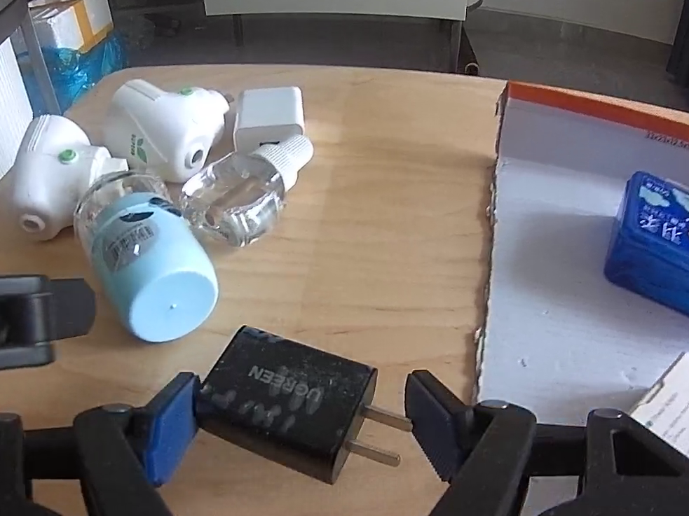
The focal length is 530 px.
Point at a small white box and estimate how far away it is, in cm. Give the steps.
Pixel: (268, 115)
Edge pixels: (235, 122), (303, 116)
Apparent size = √((303 - 235)² + (122 - 116)²) = 68 px
True size ≈ 3.8 cm
Distance from the camera = focal length × true size / apparent size = 530 × 3.8 / 68 = 29.6 cm
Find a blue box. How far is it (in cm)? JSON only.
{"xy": [680, 251], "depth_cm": 18.0}
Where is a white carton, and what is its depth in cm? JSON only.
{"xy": [688, 407], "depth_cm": 13.6}
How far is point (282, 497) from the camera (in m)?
0.16
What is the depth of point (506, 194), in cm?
26.0
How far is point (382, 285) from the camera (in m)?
0.23
